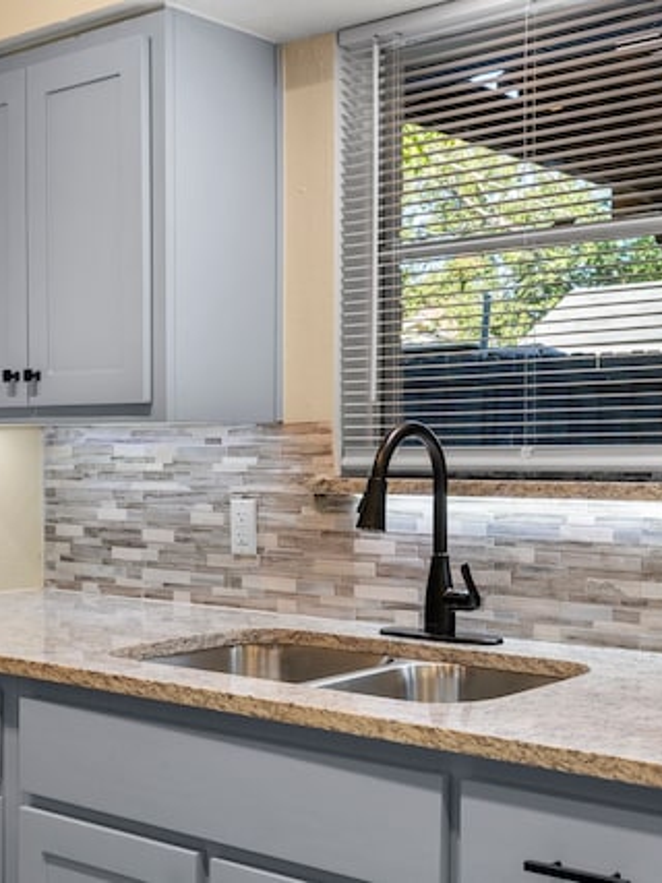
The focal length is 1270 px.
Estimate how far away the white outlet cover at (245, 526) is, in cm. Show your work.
Edge pixels: (243, 496), (243, 555)
Actual size ≈ 12.9 cm
Size in the image = 555 − 496 = 59 px
Depth = focal length × actual size / size in the image = 1270 × 12.9 / 59 = 277.7 cm
